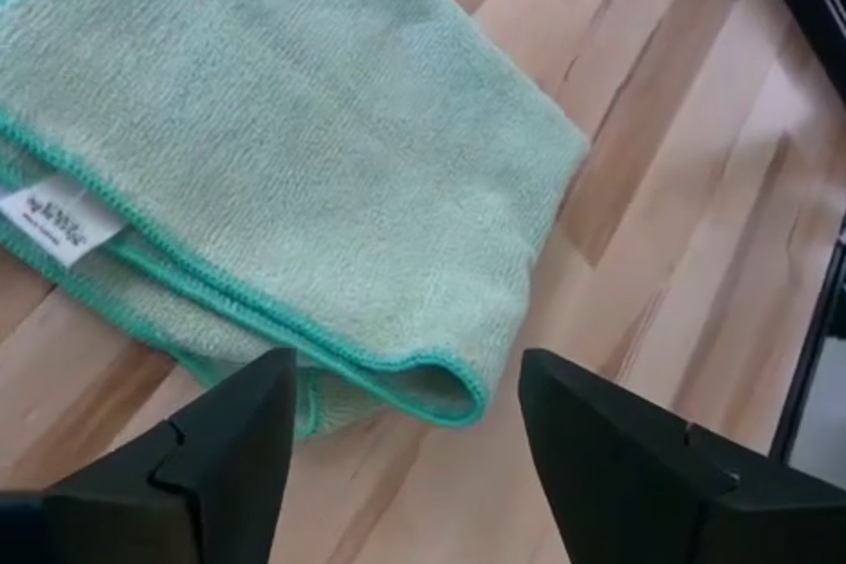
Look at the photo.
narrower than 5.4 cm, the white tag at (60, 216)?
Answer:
Yes.
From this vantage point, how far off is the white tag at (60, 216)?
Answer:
17 cm.
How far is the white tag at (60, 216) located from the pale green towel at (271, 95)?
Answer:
8 cm.
